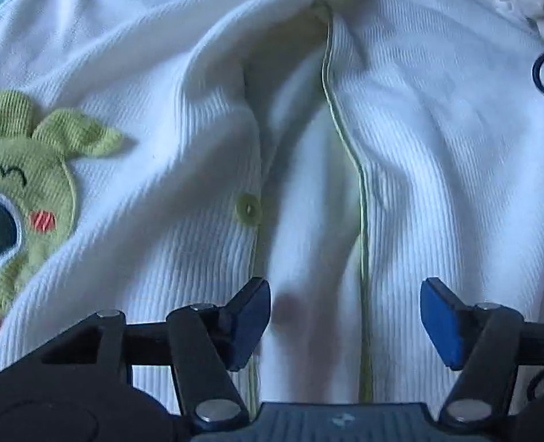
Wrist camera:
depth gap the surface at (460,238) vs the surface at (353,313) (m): 0.031
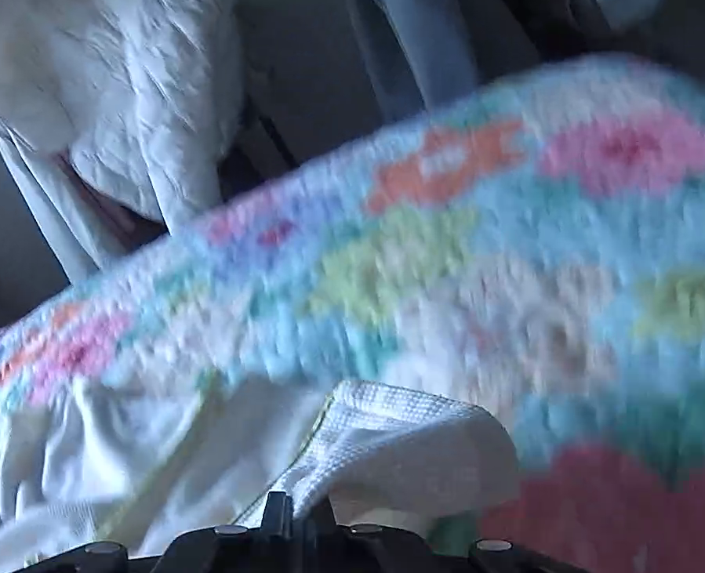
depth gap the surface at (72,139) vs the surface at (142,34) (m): 0.164
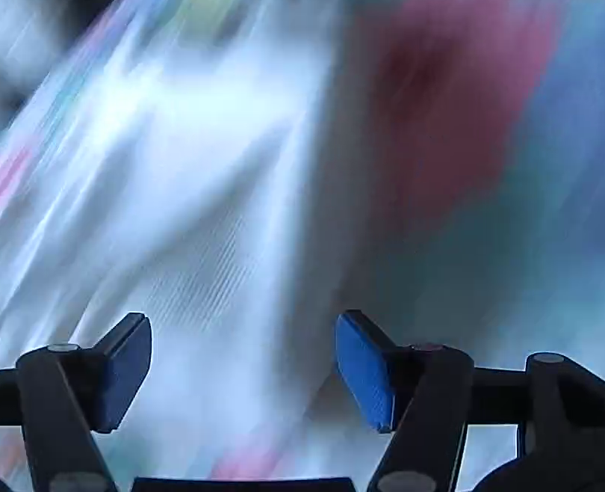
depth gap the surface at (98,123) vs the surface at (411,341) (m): 0.346
